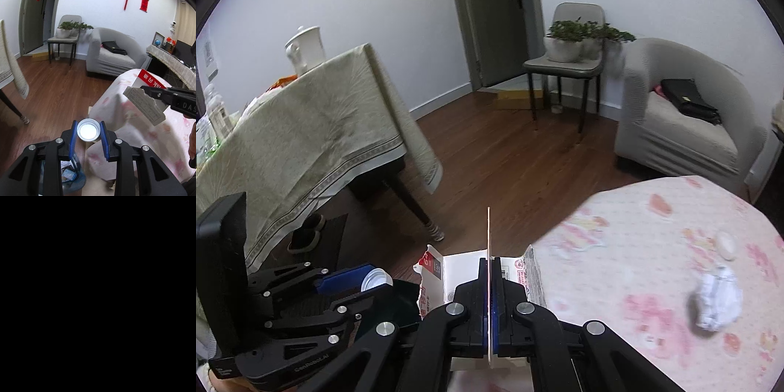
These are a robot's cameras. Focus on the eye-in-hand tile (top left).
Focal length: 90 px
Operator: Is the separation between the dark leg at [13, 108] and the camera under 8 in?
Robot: No.
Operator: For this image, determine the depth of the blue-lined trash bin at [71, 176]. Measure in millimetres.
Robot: 373
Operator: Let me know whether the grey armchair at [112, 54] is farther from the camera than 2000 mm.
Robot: No.
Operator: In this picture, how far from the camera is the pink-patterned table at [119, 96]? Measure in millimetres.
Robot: 216
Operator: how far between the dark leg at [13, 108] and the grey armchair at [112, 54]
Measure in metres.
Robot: 1.099
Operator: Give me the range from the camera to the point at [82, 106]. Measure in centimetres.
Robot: 83.1
